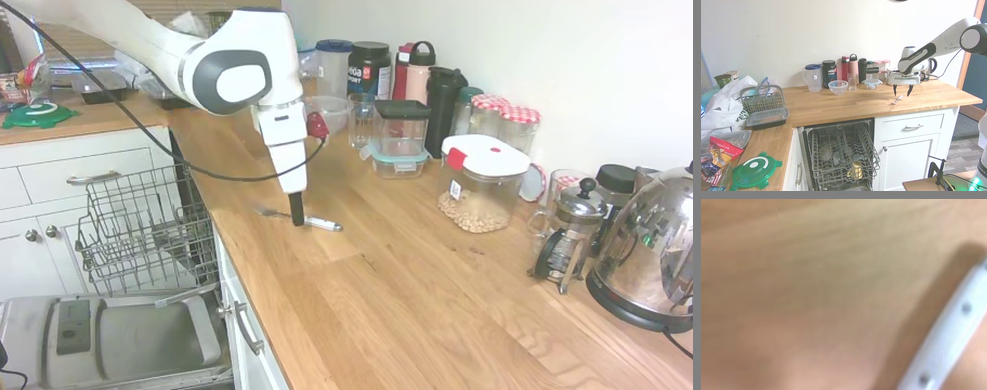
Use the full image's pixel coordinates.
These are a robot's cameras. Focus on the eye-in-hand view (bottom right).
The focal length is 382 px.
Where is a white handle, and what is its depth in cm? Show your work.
Location: (950, 335)
Opposite edges: (933, 324), (967, 343)
Size in pixels = sqrt((967 - 933)^2 + (343 - 324)^2) = 39 px
Real size ≈ 1.8 cm
Depth = focal length * real size / size in pixels = 382 * 1.8 / 39 = 17.6 cm
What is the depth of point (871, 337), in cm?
19.4
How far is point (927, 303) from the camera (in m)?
0.20
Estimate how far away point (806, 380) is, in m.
0.19
